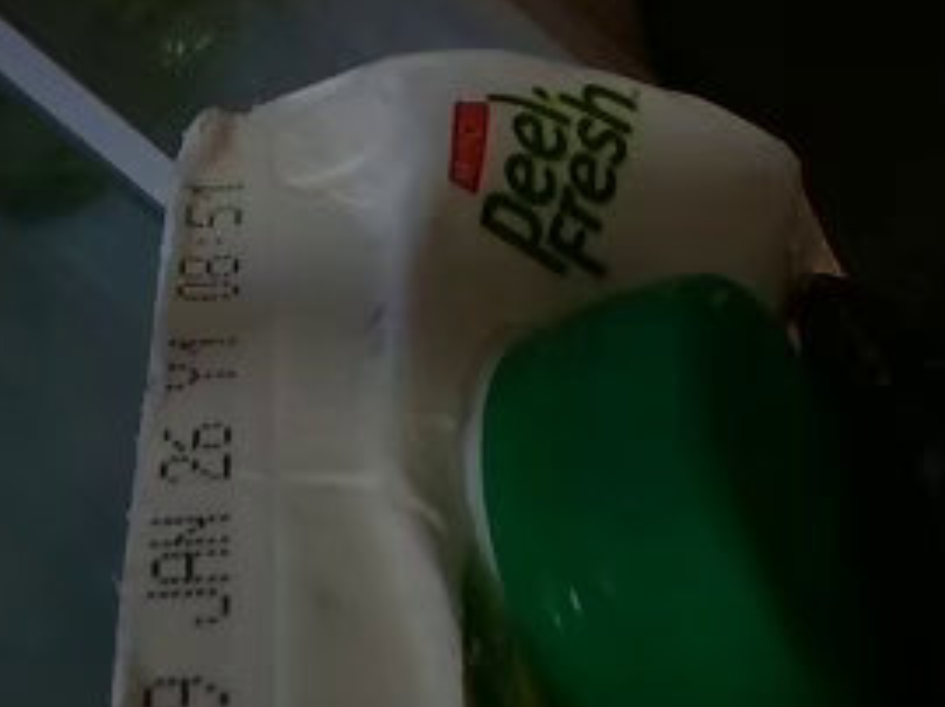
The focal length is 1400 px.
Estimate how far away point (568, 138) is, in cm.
8.6
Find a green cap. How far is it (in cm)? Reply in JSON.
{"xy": [666, 509], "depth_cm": 6.9}
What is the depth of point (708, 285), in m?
0.079
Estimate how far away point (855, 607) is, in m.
0.073
